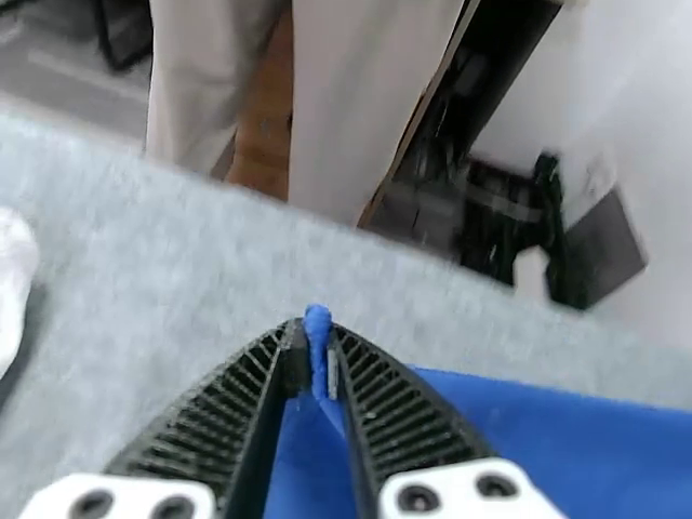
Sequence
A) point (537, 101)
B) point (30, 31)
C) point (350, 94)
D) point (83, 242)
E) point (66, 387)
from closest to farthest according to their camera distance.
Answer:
point (66, 387), point (83, 242), point (350, 94), point (537, 101), point (30, 31)

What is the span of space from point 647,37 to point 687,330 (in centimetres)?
61.8

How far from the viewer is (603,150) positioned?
3.632 feet

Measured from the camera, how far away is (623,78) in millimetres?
1095

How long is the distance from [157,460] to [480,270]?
1132 mm

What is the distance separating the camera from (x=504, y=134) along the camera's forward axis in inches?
51.88

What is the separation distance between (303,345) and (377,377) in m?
0.024

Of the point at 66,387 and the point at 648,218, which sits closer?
the point at 66,387

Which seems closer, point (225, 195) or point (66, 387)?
point (66, 387)

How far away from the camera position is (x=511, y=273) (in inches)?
45.39

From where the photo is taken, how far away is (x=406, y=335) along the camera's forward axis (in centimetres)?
34.8

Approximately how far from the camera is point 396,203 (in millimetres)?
1303

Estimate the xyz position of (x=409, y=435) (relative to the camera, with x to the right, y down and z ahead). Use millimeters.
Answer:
(14, 32, 88)

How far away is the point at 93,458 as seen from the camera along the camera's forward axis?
0.255m

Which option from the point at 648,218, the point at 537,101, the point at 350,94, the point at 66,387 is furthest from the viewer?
the point at 537,101

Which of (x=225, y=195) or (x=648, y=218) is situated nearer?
(x=225, y=195)

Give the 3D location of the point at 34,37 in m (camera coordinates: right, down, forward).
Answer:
(-0.917, -0.666, 1.511)

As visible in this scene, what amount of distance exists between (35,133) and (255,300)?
235mm

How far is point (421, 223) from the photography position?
4.185ft

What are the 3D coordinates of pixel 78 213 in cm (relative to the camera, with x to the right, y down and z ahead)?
(-18.3, -2.9, 35.6)

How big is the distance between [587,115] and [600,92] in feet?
0.202

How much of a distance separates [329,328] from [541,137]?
130.5 centimetres

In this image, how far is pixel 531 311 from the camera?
15.20 inches
